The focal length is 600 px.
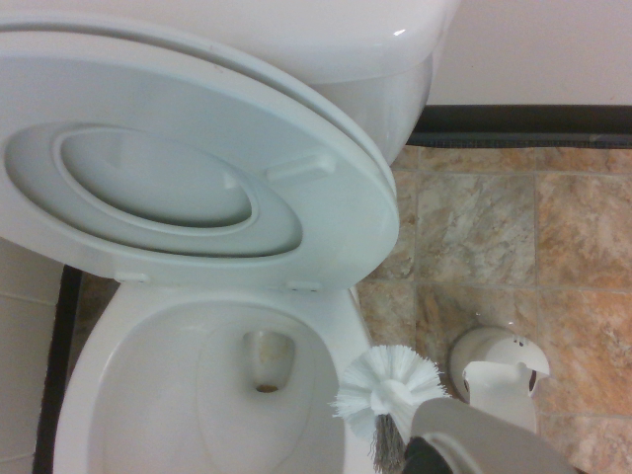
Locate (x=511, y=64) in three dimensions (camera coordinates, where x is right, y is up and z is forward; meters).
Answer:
(0.291, 0.250, 0.905)

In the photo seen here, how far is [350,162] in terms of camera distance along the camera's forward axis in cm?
38.2

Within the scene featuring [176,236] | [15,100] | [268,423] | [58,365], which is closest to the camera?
[15,100]

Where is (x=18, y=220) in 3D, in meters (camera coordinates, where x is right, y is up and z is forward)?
(-0.255, 0.009, 0.516)

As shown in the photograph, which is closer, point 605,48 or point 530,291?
point 605,48

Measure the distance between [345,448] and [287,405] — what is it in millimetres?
229

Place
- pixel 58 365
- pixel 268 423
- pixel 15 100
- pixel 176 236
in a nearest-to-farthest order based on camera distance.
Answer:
pixel 15 100 → pixel 176 236 → pixel 268 423 → pixel 58 365

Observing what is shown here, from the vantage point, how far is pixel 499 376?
93.4 cm

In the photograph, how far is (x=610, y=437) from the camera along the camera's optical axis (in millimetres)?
948

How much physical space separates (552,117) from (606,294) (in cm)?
31.5

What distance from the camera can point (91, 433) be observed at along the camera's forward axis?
2.153 ft

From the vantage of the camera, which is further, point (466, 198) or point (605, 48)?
point (466, 198)

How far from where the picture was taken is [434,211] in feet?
3.479

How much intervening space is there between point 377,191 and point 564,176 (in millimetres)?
750

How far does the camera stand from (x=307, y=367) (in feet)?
2.720

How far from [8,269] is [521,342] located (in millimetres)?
726

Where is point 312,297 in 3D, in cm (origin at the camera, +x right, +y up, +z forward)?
(-0.5, -7.4, 66.2)

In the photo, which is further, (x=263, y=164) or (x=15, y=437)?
(x=15, y=437)

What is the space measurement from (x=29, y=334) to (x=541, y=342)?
2.662ft

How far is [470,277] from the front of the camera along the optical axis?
1.029m

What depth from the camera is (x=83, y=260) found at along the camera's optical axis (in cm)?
59.3

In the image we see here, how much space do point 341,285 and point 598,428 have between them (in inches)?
23.48

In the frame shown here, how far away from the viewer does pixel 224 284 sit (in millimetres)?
649
